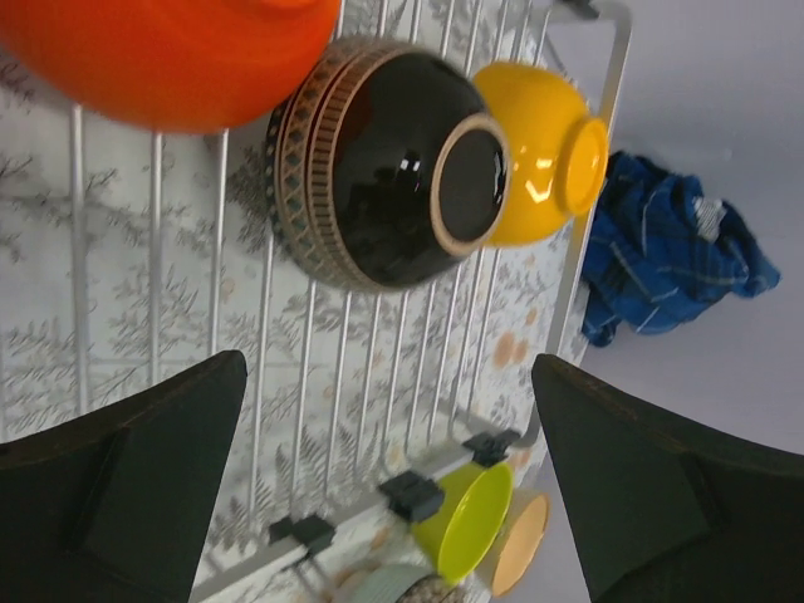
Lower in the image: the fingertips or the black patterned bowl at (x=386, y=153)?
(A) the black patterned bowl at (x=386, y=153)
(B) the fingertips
B
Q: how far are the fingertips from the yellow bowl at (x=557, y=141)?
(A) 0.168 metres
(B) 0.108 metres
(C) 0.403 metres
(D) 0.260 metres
A
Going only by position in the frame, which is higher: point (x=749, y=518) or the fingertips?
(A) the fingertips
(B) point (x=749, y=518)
A
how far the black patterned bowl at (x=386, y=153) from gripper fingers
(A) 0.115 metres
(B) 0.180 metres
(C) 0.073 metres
C
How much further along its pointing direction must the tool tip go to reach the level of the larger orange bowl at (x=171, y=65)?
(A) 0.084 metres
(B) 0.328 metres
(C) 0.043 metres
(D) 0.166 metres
C
